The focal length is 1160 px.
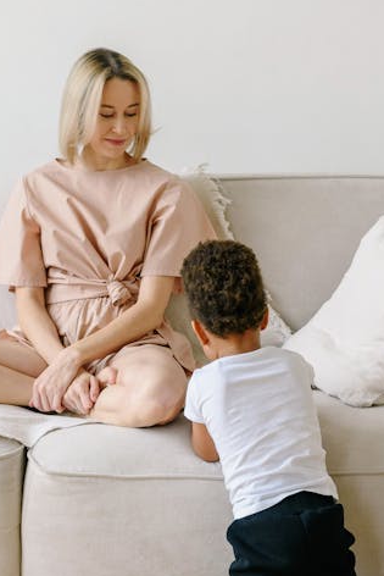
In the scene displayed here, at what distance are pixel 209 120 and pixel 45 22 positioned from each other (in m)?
0.46

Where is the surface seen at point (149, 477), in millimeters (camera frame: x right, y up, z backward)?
(-71, -314, -1969)

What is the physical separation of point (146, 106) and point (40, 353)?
21.5 inches

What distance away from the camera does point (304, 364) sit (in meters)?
1.92

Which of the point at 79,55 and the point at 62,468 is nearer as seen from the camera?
the point at 62,468

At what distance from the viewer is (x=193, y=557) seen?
1989 mm

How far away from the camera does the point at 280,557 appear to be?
179cm

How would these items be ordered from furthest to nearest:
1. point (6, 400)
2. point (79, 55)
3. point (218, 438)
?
point (79, 55) > point (6, 400) > point (218, 438)

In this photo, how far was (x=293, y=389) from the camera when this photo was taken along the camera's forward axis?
1.87m

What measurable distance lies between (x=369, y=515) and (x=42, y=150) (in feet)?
4.23

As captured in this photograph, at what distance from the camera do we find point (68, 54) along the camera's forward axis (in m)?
2.79

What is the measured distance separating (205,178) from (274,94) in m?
0.41

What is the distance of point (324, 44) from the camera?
2801mm

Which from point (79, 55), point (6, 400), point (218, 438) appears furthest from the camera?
point (79, 55)

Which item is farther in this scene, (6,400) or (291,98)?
(291,98)

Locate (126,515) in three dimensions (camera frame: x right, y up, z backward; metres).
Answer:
(-0.11, -0.38, -1.97)

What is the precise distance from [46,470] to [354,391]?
0.57 meters

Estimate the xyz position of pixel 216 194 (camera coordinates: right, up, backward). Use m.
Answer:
(0.05, 0.20, -2.53)

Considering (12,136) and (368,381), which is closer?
(368,381)

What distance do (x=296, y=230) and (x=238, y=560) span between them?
90 centimetres

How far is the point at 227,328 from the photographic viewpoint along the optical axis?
1866mm

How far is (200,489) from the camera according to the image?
1966mm

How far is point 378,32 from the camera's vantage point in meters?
2.80
